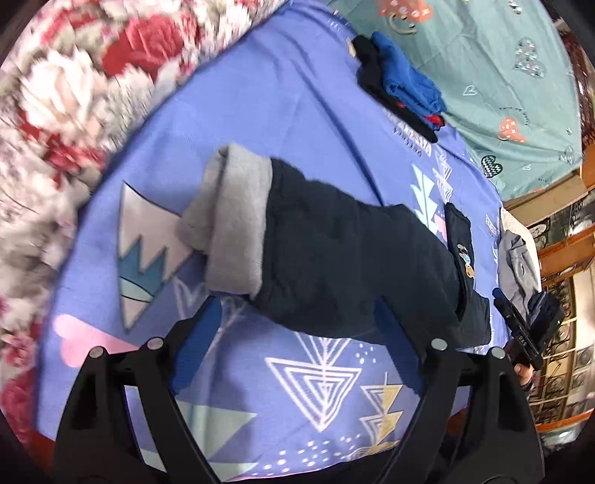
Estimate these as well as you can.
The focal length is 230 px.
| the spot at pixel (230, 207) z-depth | 0.135 m |
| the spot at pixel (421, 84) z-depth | 0.382 m |
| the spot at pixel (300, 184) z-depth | 0.179 m |
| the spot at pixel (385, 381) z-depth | 0.203 m |
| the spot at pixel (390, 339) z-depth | 0.087 m |
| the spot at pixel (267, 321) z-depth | 0.173 m |
